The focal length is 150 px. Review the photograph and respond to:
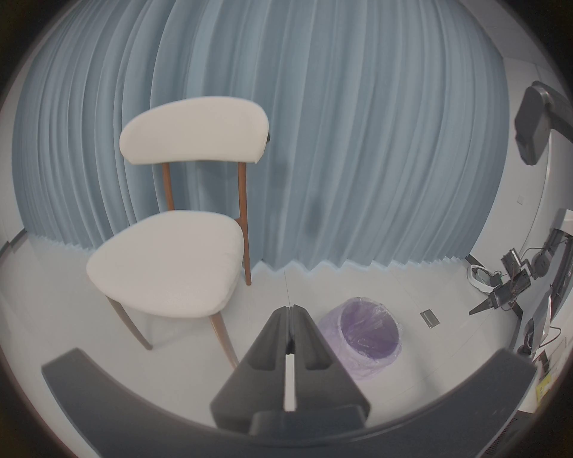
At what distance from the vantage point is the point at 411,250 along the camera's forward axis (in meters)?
0.987

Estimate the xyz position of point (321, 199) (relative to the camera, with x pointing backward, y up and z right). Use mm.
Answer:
(-721, 143, 169)

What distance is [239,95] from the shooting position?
450mm

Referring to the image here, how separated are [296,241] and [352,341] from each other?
57.8cm

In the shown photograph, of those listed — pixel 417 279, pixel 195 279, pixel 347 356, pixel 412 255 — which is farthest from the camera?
pixel 412 255

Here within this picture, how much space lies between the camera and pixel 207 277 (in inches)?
10.36

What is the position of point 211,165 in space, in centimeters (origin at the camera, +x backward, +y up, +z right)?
(-58.1, 26.8, -31.1)

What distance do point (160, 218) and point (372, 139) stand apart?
92.6 centimetres

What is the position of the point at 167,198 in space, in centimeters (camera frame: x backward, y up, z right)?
(-51.5, 12.3, -47.0)

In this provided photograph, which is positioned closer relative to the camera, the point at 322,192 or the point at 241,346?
the point at 241,346

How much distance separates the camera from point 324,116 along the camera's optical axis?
0.566 m

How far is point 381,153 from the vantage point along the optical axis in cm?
60.5

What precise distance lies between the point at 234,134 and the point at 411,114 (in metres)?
0.868

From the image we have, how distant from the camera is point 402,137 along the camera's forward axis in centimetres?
60.6

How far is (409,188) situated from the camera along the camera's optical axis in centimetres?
75.1

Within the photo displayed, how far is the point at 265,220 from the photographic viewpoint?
0.803 meters

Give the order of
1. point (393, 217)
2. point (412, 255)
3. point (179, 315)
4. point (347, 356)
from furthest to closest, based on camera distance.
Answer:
point (412, 255) → point (393, 217) → point (347, 356) → point (179, 315)

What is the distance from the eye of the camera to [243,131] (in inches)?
13.61

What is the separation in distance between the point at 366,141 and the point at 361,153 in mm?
61

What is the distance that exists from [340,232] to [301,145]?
533mm

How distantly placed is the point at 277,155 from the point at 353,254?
0.794m

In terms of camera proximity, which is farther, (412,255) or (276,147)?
(412,255)
